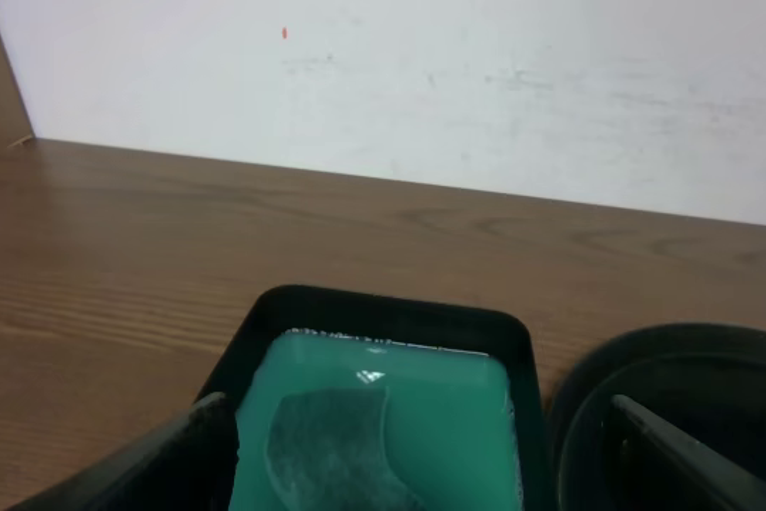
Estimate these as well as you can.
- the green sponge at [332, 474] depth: 22.6 centimeters
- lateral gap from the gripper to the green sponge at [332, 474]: 4.2 centimeters left
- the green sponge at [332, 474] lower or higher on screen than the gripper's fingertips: Lower
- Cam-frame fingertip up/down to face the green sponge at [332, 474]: Down
